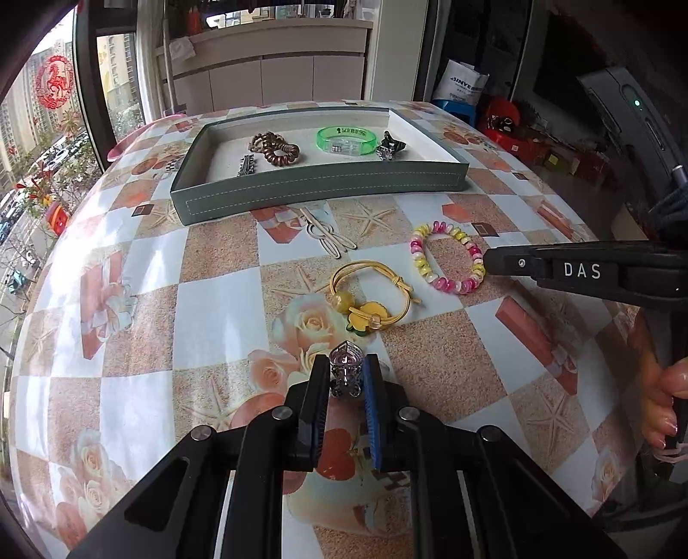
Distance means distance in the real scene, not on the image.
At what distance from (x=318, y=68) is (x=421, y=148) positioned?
51.78 inches

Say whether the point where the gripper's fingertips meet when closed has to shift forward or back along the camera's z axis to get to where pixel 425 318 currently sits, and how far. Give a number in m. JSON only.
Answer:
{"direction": "forward", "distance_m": 0.031}

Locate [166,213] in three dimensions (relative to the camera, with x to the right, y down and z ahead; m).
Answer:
(-0.178, -0.079, 0.210)

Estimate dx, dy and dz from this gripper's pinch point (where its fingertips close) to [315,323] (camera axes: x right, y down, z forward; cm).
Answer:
(-1.8, -1.8, 2.4)

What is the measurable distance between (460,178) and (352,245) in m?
0.15

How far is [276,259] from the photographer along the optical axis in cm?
18.2

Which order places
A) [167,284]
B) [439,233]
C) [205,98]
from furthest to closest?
[205,98] > [439,233] > [167,284]

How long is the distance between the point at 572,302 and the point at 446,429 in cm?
21.2

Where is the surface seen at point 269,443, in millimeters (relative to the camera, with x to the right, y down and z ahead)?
(-22, 42, 64)

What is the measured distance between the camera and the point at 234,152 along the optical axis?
0.29 meters

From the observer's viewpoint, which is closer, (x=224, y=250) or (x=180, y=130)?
(x=224, y=250)

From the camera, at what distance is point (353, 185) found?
223 mm

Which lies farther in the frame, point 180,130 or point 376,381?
point 180,130

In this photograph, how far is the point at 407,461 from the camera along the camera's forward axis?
66 millimetres

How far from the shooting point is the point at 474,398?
0.13 metres

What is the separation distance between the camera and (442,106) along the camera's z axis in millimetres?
1297

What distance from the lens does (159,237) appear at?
0.19 m

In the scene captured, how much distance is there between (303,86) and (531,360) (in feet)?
5.27

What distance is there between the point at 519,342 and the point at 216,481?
187 millimetres

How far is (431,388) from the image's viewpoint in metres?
0.14

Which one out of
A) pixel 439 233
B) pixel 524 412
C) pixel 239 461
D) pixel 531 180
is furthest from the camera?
pixel 531 180

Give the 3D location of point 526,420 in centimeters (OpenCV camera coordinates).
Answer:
(11.0, 7.7, 12.1)

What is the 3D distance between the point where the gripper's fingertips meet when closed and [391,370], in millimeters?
28

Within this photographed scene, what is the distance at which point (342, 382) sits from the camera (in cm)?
12.6

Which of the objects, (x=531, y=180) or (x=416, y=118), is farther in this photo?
(x=416, y=118)

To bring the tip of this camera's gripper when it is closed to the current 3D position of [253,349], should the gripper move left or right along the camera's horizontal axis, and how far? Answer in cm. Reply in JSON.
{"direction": "left", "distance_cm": 5.3}

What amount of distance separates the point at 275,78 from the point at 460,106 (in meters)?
1.15
